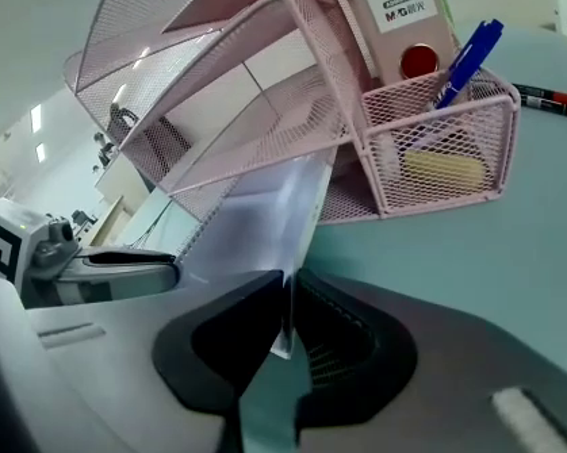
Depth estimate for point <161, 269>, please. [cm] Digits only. 17.1
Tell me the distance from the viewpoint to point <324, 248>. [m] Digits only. 0.175
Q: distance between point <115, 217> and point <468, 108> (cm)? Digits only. 185.0
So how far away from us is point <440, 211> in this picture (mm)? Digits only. 128
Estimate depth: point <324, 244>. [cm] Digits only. 17.7
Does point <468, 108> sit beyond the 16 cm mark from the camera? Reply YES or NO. NO
